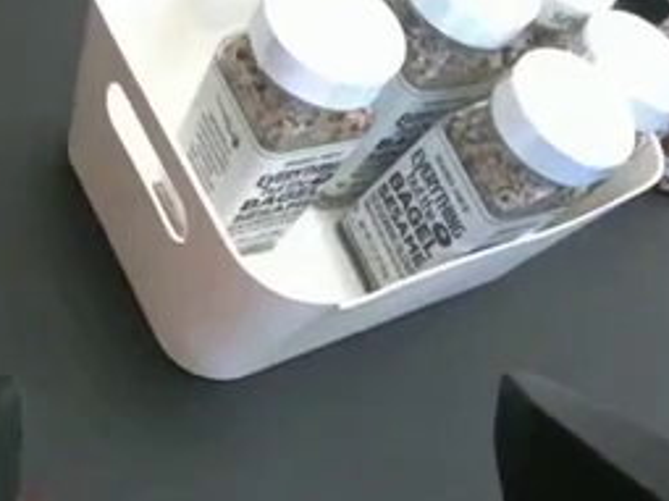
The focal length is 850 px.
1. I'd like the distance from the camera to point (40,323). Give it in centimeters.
28 cm
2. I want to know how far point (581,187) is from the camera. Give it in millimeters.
292 mm
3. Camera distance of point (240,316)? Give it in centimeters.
25 cm
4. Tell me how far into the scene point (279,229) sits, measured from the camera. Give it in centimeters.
32 cm
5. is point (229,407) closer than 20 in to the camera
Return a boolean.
True
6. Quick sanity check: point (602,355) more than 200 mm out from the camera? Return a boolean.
True
